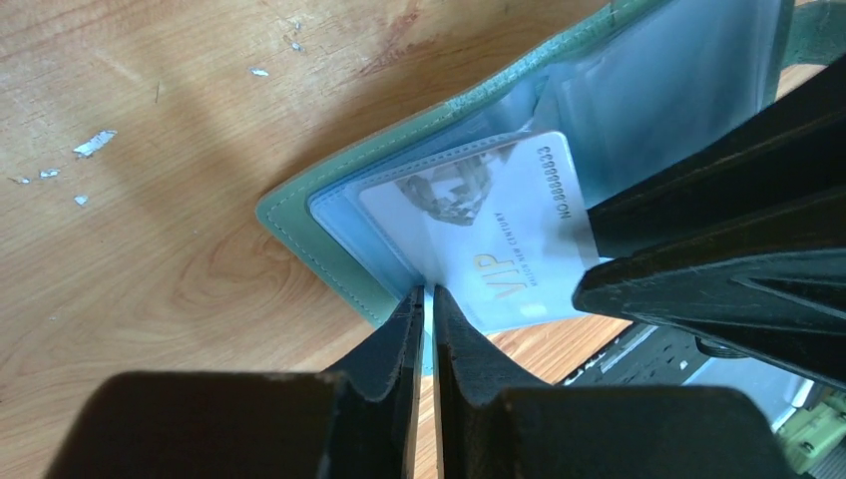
Edge to edge, the pale credit card spans 5.6 cm.
